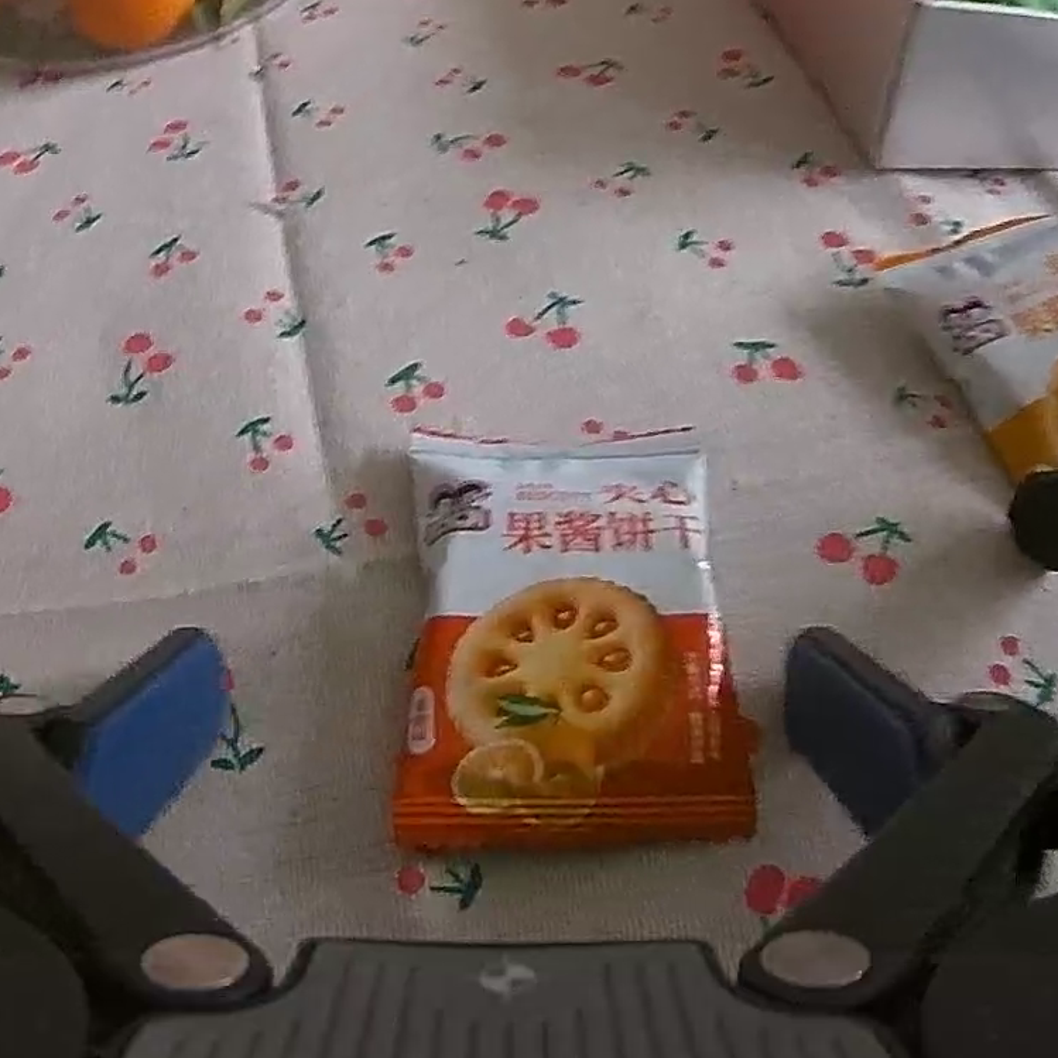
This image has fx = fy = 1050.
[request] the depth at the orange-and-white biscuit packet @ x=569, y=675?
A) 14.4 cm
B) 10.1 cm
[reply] A)
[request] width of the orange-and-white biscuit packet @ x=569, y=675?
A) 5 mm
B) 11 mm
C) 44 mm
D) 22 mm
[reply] C)
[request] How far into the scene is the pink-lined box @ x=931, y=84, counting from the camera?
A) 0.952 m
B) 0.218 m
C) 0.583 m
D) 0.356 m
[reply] B)
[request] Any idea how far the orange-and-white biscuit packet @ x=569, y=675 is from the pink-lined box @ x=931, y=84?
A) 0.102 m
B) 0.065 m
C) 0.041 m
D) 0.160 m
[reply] D)
